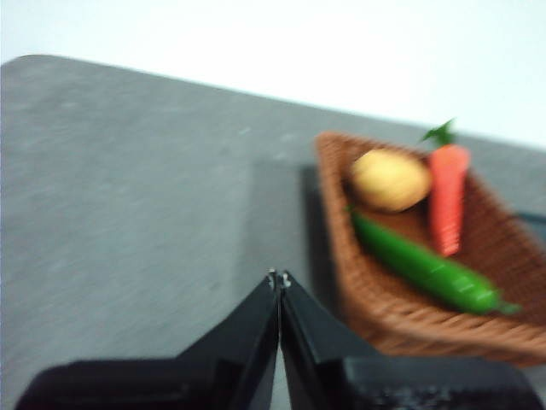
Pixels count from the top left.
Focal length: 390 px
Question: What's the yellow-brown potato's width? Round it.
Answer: Maybe 0.09 metres.

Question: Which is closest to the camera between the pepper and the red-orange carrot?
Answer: That's the pepper.

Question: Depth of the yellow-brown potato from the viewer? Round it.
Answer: I'd say 0.40 metres.

